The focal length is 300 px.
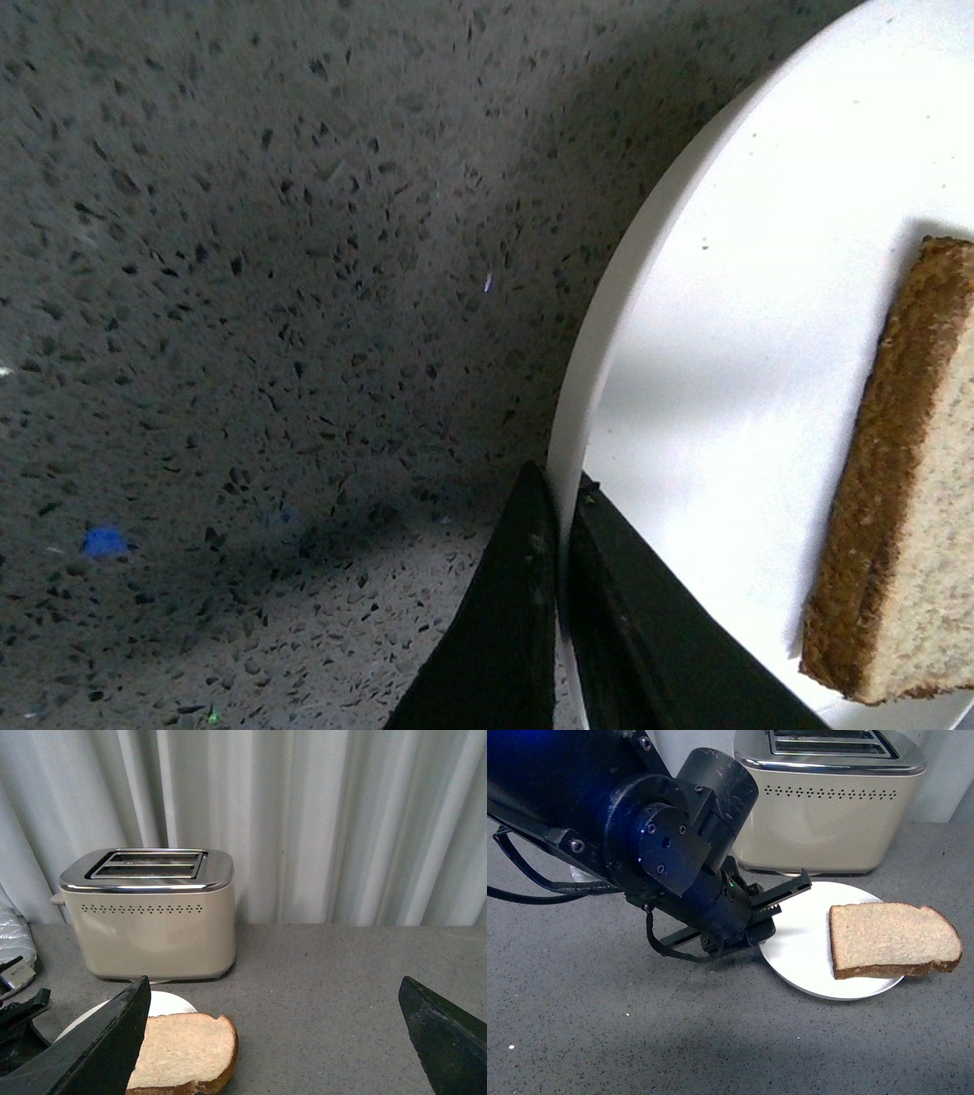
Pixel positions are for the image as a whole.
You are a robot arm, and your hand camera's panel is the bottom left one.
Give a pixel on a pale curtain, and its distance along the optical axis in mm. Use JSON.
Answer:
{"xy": [342, 821], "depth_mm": 581}

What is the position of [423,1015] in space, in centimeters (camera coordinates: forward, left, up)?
(8.6, -5.2, -2.9)

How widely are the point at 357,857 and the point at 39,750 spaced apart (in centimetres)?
60.7

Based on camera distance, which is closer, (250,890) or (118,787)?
(118,787)

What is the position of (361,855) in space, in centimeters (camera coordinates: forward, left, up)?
(62.7, -24.3, 12.5)

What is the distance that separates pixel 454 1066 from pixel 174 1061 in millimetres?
289

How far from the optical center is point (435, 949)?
58.9cm

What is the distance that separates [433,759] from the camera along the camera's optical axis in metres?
0.53

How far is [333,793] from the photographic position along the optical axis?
52.3cm

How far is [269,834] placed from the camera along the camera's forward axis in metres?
0.61

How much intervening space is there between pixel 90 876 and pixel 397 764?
1.710ft

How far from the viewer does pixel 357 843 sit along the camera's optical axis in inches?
24.53

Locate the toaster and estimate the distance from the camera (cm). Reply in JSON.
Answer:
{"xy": [149, 916], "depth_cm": 42.4}

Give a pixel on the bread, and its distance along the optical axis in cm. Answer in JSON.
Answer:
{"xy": [182, 1053], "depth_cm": 32.0}

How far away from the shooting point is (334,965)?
0.55 m

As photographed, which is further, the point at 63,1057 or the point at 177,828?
the point at 177,828

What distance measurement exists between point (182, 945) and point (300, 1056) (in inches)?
8.80

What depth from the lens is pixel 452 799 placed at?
52.7cm

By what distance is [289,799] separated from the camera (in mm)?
590

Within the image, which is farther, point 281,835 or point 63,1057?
point 281,835
